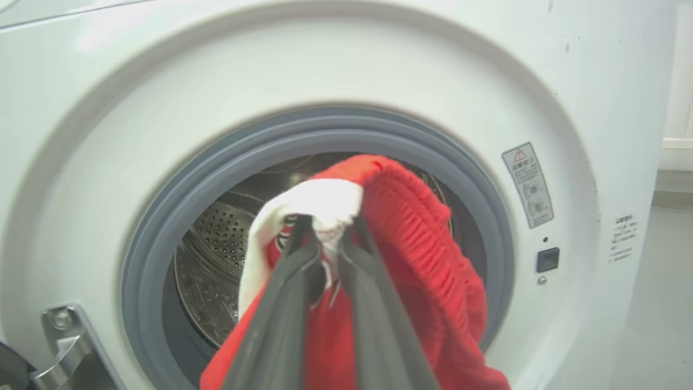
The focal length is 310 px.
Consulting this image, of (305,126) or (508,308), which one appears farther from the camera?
(508,308)

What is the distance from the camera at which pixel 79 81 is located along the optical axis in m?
0.17

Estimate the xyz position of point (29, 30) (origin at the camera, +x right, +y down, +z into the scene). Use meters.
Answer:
(-0.177, -0.092, 0.155)

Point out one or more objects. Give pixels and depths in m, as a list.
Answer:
- white washing machine (64, 130): 0.177 m

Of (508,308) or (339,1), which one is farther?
(508,308)

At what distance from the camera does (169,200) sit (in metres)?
0.21

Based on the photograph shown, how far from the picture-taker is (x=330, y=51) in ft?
0.66

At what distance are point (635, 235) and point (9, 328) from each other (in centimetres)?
52.6

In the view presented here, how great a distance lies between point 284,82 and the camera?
204 millimetres

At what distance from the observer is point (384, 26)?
19.9 cm

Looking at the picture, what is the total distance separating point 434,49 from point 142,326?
0.31 meters

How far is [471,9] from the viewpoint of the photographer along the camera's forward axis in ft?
0.64

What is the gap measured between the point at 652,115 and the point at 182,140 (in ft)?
1.21

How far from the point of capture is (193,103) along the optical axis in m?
0.20

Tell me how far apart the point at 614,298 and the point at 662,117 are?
0.588ft

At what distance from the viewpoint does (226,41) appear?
18.7 cm

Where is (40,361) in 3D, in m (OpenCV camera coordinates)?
(-0.234, 0.127, 0.217)

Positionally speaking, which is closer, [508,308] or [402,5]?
[402,5]
